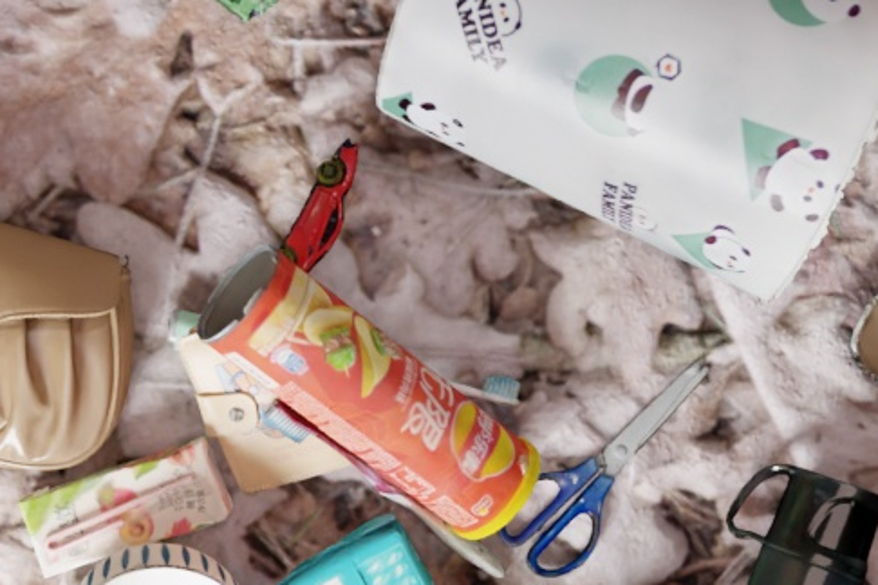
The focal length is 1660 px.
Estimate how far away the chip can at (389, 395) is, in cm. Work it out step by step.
Opposite edges: (220, 282), (520, 512)
Physical span across the line of sight ≈ 22.2 cm
Span in pixels = √((520 - 220)² + (512 - 282)²) = 378 px
Depth = focal length · physical span / span in pixels = 1660 · 22.2 / 378 = 97.5 cm
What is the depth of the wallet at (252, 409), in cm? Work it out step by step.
Opposite edges: (175, 321), (349, 469)
Physical span across the line of sight ≈ 14.0 cm
Span in pixels = √((349 - 175)² + (469 - 321)²) = 228 px
Depth = focal length · physical span / span in pixels = 1660 · 14.0 / 228 = 101.9 cm
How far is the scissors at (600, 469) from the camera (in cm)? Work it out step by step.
Opposite edges: (701, 357), (539, 575)
Physical span across the line of sight ≈ 17.1 cm
Span in pixels = √((701 - 539)² + (575 - 357)²) = 272 px
Depth = focal length · physical span / span in pixels = 1660 · 17.1 / 272 = 104.4 cm
